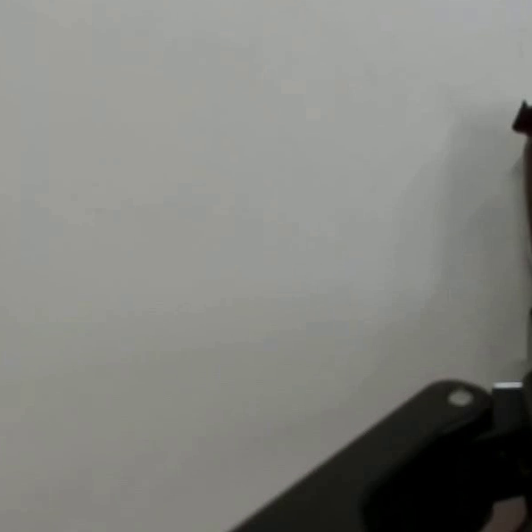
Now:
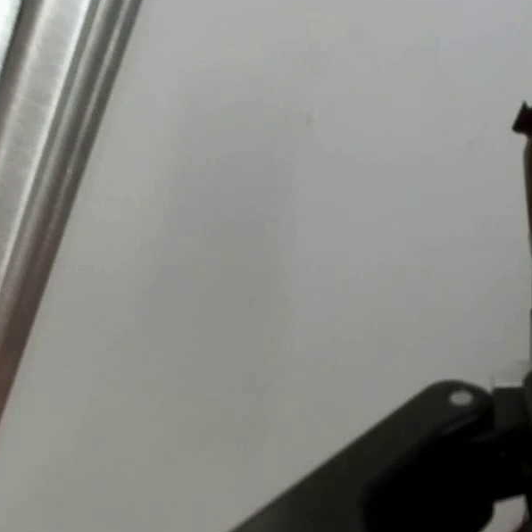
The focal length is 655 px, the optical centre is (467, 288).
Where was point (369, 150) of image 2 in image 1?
[400, 39]
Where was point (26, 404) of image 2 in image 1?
out of view
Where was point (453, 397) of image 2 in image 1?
on the gripper
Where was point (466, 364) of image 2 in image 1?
hidden
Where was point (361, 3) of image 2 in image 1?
out of view
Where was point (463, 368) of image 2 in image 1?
hidden
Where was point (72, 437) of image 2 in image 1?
out of view
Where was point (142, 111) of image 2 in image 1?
out of view
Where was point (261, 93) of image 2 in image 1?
out of view
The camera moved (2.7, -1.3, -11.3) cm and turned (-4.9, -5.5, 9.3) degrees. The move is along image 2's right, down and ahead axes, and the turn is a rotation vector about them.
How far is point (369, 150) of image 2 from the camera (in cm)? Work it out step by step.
In image 1: (400, 39)
Lens distortion: small
Without the rotation = (400, 39) rotated by (4.9, 5.5, -9.3) degrees = (417, -15)
Shift in y = -15 - 150 = -165 px
Pixels from centre = -15 - 288 = -303 px
Depth = (focal length · move down - pixels from centre · move ahead) / shift = (655 · (-1.3) - (-303) · (-11.3)) / (-165) = (-851.5 - 3423.9) / (-165) = -4275.4 / (-165) = 25.9 cm
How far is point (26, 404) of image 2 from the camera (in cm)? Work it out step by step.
In image 1: out of view, so can't triangulate
Estimated depth ≈ 29.0 cm
